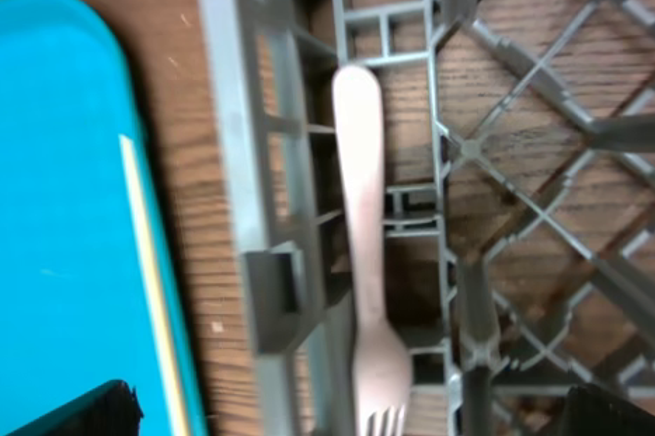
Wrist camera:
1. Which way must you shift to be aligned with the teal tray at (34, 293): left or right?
left
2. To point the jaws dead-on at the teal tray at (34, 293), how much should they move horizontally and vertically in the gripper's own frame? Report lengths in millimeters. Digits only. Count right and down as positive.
-189, 69
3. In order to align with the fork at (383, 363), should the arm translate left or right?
right
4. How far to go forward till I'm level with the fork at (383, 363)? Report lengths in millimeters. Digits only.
66
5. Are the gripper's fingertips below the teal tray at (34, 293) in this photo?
yes
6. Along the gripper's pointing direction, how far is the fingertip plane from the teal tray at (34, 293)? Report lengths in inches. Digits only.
6.2
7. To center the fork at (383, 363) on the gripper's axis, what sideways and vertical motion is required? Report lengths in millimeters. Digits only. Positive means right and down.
13, 43
